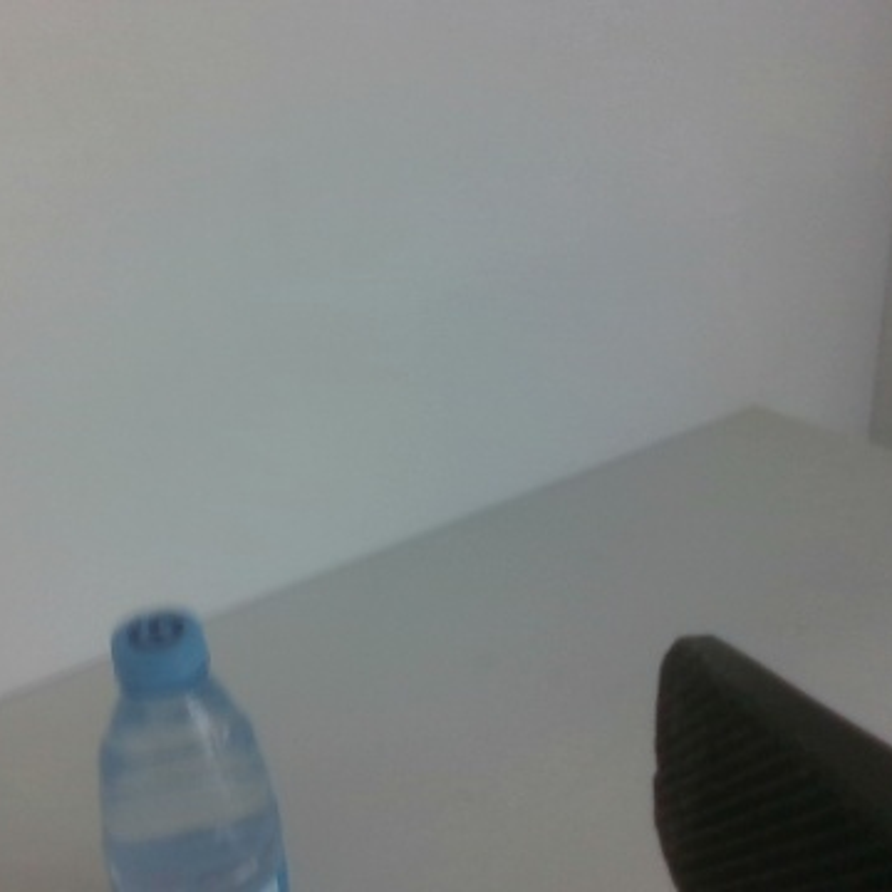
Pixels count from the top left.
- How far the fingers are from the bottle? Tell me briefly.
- Close to 287 millimeters.
